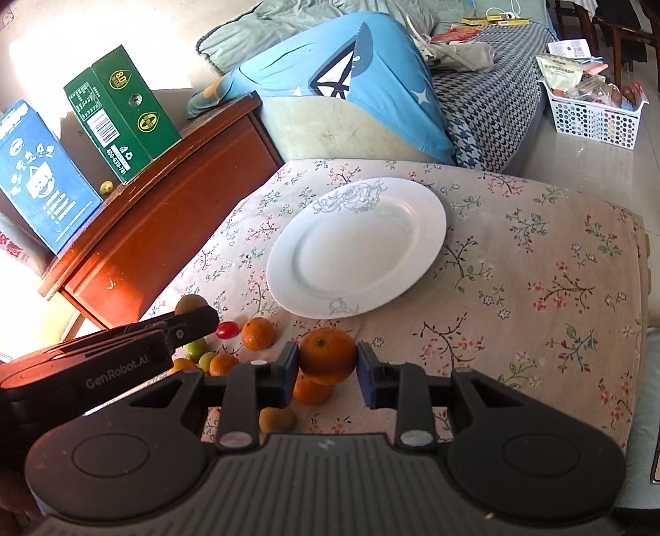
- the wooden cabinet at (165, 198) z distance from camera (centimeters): 43.3
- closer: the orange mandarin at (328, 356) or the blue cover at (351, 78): orange mandarin
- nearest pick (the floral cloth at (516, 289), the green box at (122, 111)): floral cloth
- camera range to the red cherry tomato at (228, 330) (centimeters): 31.9
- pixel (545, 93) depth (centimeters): 77.9
